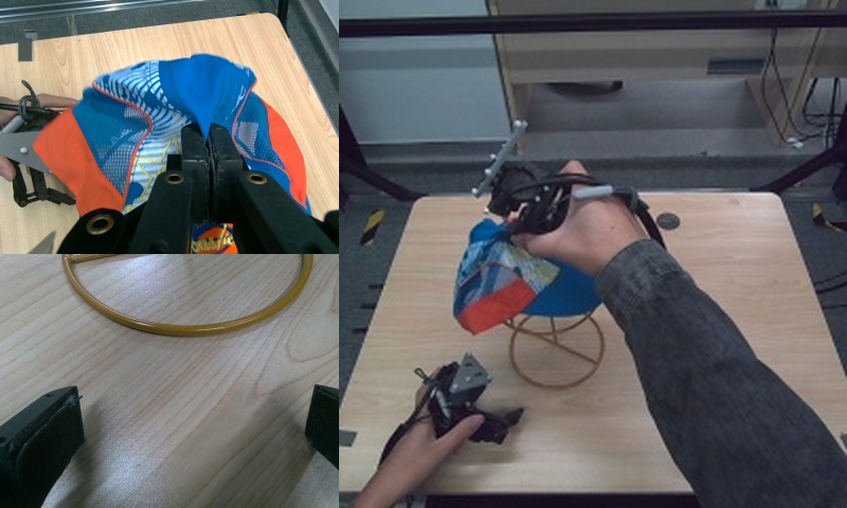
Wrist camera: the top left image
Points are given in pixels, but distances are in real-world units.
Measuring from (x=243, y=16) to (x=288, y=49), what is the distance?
0.409 feet

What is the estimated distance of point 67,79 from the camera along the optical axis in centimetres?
40.2

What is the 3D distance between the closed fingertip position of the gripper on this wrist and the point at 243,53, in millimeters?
415

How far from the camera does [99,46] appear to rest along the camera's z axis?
0.430 meters

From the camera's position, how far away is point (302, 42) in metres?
1.291

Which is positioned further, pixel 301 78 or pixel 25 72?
pixel 301 78

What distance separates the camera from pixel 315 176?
404 mm

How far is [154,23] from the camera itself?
1223mm

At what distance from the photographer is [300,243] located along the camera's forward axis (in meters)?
0.044

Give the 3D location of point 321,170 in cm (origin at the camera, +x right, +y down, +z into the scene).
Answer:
(28.2, 8.2, 40.9)

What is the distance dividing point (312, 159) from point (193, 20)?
108.2 centimetres

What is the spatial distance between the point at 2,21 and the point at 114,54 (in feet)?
3.337

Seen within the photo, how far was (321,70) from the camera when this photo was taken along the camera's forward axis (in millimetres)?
1246

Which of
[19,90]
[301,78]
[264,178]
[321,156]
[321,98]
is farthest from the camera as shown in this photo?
[321,98]

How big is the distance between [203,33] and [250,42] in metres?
0.103

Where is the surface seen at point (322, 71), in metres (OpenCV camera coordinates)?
(0.865, -0.315, 1.244)

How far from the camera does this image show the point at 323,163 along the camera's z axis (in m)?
0.414

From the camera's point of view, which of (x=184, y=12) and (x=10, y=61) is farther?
(x=184, y=12)

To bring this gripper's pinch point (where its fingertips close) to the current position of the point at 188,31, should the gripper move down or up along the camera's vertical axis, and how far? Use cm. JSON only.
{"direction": "up", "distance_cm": 20.3}

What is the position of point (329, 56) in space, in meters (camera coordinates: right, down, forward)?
(0.928, -0.408, 1.270)

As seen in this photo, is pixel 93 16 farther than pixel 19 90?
Yes

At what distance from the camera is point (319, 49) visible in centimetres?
129.3

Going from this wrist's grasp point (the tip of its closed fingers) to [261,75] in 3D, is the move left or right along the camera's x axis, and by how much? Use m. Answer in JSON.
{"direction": "right", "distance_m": 0.171}

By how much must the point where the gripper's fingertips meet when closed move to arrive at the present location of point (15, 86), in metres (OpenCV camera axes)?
(-0.266, -0.073, 0.276)

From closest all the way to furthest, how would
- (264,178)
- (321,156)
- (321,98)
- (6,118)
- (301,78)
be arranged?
1. (264,178)
2. (6,118)
3. (321,156)
4. (301,78)
5. (321,98)

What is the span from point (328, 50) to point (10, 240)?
1.603m

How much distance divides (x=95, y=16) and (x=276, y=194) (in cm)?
133.5
